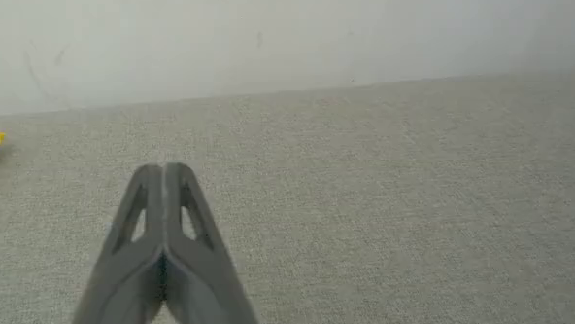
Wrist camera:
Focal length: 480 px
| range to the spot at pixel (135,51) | 51.9 cm |
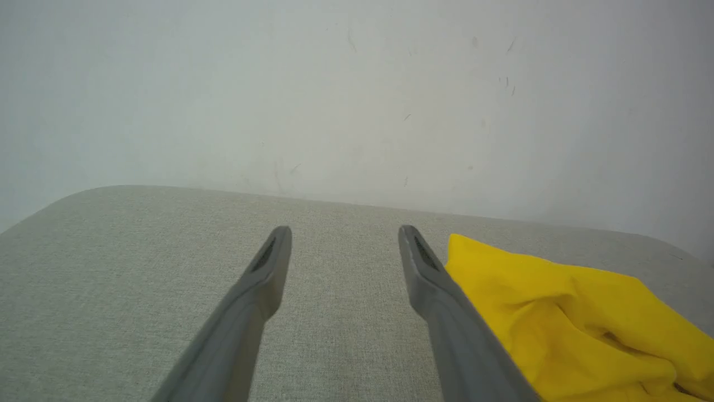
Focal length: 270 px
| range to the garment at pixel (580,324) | 17.3 cm |
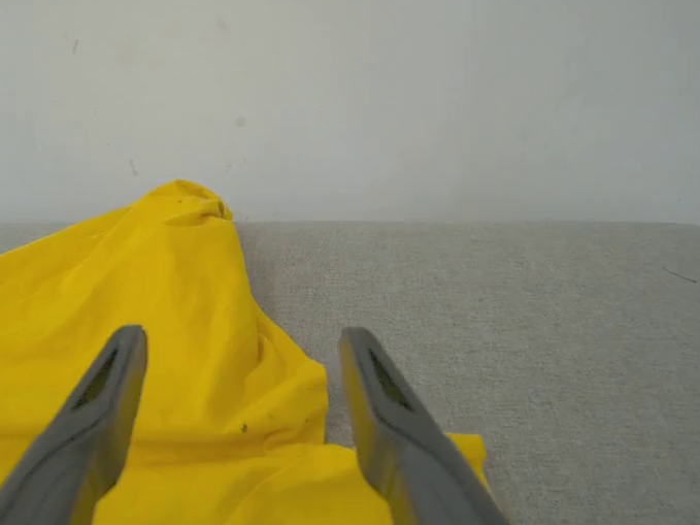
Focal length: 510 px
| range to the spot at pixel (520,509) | 22.4 cm |
